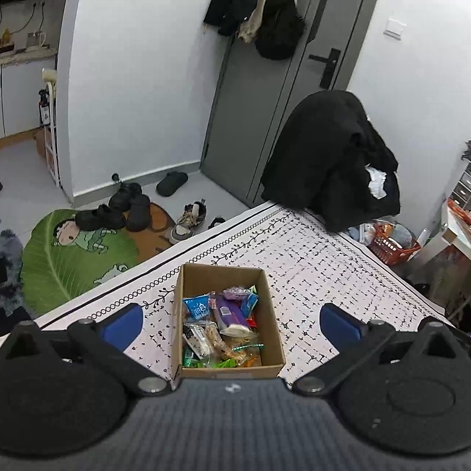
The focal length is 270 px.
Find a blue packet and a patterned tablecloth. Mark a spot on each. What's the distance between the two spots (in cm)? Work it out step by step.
Blue packet: at (197, 307), depth ~ 44.0 cm
Patterned tablecloth: at (325, 267), depth ~ 64.7 cm
Offset across the image ~ 29.5 cm
Depth offset = 64.7 - 44.0 = 20.7 cm
Straight-line distance = sqrt(offset across the image**2 + depth offset**2) = sqrt(29.5**2 + 20.7**2) = 36.0 cm
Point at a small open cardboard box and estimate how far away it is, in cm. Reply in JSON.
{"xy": [271, 314], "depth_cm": 41.9}
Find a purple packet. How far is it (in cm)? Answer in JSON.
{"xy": [231, 312], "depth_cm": 44.2}
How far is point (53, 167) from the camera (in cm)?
126.7
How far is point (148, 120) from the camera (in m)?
1.271
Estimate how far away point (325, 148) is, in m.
0.666
